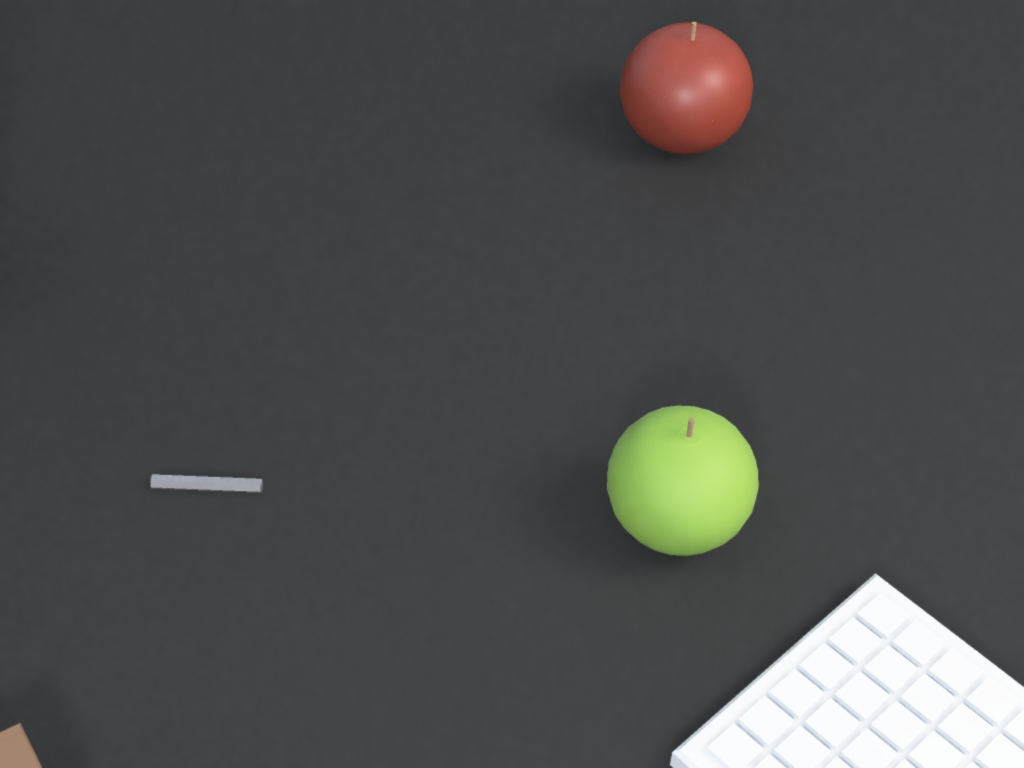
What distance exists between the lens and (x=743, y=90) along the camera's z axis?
3.023ft

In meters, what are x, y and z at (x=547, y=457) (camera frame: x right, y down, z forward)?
(0.017, 0.034, 0.809)

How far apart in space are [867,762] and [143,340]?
40.3cm

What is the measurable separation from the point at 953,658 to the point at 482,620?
0.654 ft

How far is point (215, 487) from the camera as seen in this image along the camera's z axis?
2.584 feet

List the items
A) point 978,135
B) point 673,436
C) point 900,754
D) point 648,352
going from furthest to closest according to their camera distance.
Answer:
point 978,135, point 648,352, point 673,436, point 900,754

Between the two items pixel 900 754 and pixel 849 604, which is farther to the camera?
pixel 849 604

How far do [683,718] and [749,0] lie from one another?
1.671 feet

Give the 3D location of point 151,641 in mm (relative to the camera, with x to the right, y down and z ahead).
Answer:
(-154, 110, 736)

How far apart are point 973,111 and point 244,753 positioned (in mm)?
562

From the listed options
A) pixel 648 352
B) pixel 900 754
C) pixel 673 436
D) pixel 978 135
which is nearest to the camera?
pixel 900 754

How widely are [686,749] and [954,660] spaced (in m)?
0.122

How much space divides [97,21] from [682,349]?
42.1 cm

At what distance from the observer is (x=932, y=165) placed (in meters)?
0.956

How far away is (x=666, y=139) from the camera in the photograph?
928mm

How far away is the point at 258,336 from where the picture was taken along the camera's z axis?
33.74 inches

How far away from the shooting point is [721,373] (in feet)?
2.781

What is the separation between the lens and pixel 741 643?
2.436ft

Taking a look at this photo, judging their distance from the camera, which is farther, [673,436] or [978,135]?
[978,135]

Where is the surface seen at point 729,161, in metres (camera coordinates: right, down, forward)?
(0.120, -0.123, 0.954)

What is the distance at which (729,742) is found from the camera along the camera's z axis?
0.691m

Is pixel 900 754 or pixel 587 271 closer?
pixel 900 754

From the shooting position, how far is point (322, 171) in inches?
37.03
